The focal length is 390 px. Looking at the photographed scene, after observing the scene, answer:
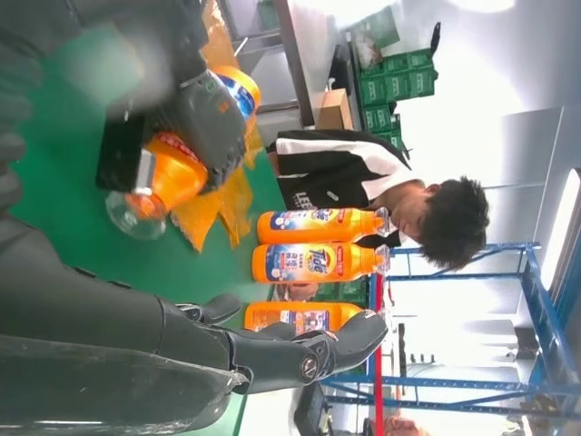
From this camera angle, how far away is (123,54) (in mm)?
562

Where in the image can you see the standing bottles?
(316, 264)

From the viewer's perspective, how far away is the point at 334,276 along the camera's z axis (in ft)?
2.980

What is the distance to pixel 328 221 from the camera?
0.947m

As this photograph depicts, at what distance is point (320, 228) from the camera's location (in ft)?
3.113

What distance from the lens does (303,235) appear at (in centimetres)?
96.4

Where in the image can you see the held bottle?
[174, 173]
